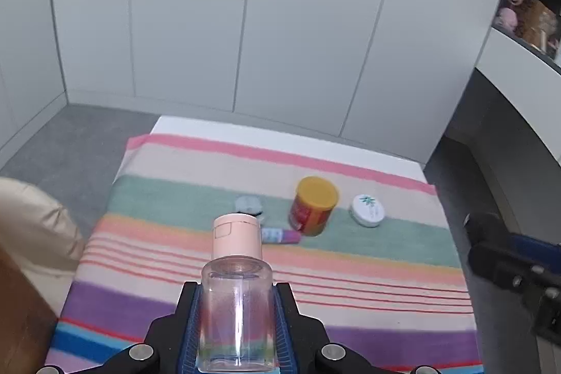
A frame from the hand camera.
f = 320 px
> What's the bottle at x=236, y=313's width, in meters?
0.026 m.
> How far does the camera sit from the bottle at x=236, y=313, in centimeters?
11.0 cm.
